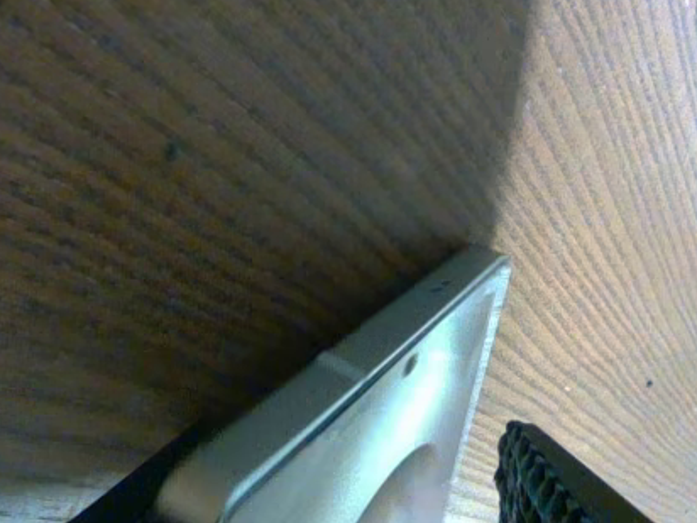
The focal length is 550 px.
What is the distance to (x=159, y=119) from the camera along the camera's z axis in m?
0.068

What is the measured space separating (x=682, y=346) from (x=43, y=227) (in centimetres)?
22.5

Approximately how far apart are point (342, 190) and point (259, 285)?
0.020 metres

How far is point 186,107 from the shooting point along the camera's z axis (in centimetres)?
6.9

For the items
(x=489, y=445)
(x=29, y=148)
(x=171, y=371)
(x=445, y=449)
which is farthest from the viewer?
(x=489, y=445)

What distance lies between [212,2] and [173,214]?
0.027 metres

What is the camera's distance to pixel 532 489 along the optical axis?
0.084 m

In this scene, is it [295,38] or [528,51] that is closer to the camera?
[295,38]

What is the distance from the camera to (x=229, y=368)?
92 mm

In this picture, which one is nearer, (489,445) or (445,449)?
(445,449)

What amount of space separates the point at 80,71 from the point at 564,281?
0.118 metres

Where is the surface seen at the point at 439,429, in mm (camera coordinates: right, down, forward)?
(19, 34, 113)

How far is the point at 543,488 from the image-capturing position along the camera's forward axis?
7.9cm

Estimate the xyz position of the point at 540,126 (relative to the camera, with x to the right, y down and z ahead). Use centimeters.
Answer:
(3.8, -2.7, 10.7)

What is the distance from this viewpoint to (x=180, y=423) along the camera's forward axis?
3.60 inches

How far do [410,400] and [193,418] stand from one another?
37 mm

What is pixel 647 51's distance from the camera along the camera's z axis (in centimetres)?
11.5

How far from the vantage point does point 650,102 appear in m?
0.124

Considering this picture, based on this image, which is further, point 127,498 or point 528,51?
point 528,51

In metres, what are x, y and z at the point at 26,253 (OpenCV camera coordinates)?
(-0.039, -0.001, 0.067)

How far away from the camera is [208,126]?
0.235 feet

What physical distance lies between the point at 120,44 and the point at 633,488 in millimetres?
295

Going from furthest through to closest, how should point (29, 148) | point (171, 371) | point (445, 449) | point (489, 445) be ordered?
point (489, 445), point (445, 449), point (171, 371), point (29, 148)
